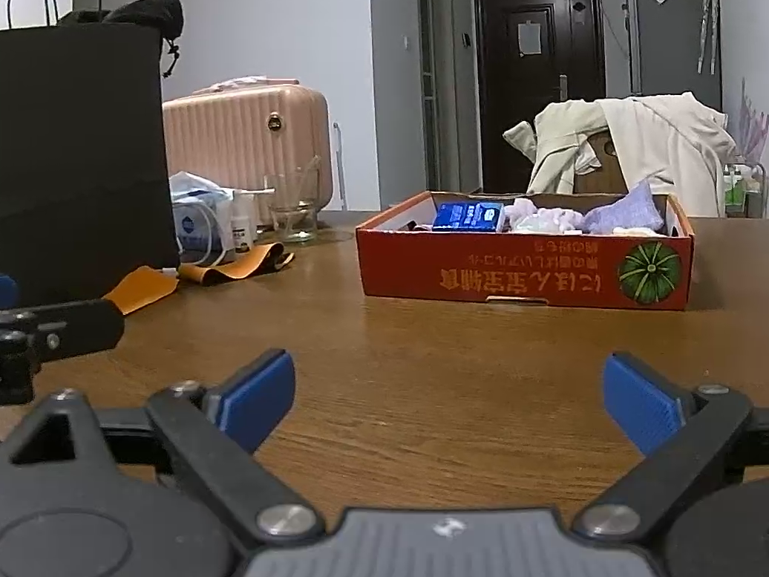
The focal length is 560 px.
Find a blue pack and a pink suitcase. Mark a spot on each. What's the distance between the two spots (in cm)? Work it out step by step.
Blue pack: pixel (472, 212), depth ~ 63.1 cm
Pink suitcase: pixel (237, 132), depth ~ 85.3 cm
Offset across the image ~ 40.2 cm
Depth offset = 85.3 - 63.1 = 22.2 cm
Total distance = sqrt(offset across the image**2 + depth offset**2) = sqrt(40.2**2 + 22.2**2) = 45.9 cm
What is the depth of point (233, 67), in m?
3.26
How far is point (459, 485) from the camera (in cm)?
27.2
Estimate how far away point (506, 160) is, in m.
5.14
